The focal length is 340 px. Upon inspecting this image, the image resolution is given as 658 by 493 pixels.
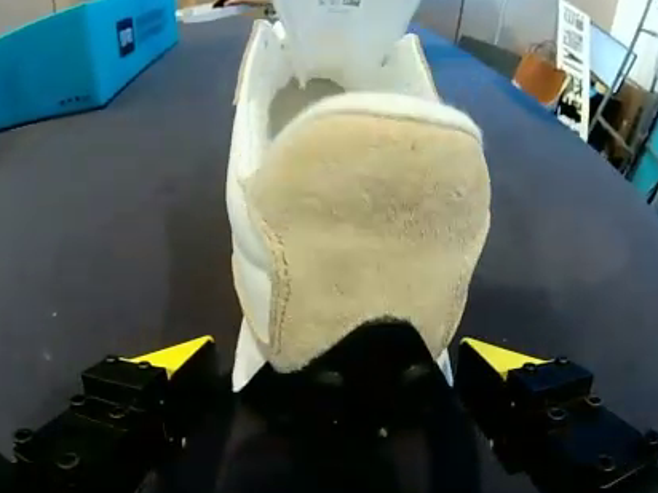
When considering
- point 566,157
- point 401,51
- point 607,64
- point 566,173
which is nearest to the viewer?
point 401,51

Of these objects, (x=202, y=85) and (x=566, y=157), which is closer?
(x=566, y=157)

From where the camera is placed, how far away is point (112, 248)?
183mm

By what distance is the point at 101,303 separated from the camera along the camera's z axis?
15.5 centimetres

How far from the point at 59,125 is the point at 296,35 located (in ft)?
1.174

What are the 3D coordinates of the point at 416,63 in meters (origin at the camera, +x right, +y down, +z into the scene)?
(0.044, -0.092, 0.149)

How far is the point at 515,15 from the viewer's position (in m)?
1.538

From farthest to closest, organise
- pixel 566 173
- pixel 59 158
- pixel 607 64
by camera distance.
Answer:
pixel 607 64, pixel 566 173, pixel 59 158

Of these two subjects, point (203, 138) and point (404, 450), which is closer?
point (404, 450)

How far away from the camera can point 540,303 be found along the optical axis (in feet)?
0.566

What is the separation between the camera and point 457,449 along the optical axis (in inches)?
4.69

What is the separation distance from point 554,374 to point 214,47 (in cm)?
66.5

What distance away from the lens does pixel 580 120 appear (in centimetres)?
162.0

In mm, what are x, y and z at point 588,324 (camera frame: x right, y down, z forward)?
(159, 53, 160)

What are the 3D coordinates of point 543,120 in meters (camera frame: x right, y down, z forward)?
(0.304, -0.172, 0.383)

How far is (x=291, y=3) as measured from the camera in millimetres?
131

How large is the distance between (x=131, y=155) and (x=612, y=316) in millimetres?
396

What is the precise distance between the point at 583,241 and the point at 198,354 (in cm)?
26.9

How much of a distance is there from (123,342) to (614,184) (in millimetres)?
465

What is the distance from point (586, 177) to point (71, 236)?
0.473 m

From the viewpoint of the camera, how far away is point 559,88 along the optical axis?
132.9 cm

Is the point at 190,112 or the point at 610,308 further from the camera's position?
the point at 190,112

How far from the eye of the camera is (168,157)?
0.256m
